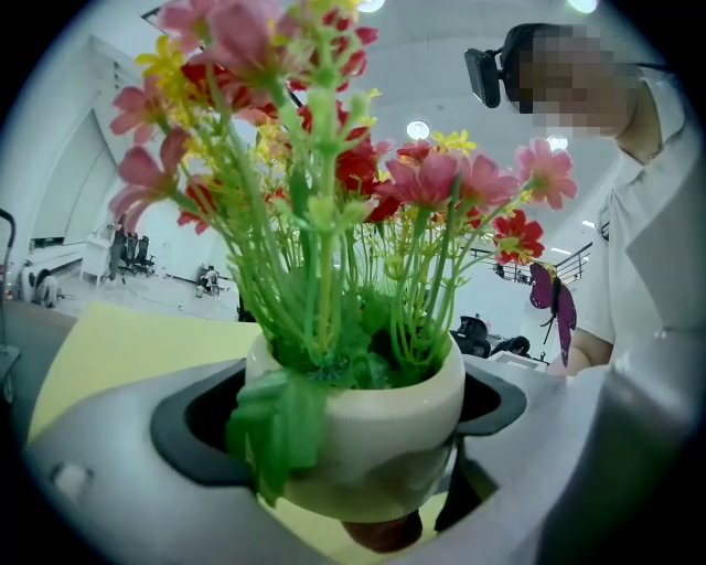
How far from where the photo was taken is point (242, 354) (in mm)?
493

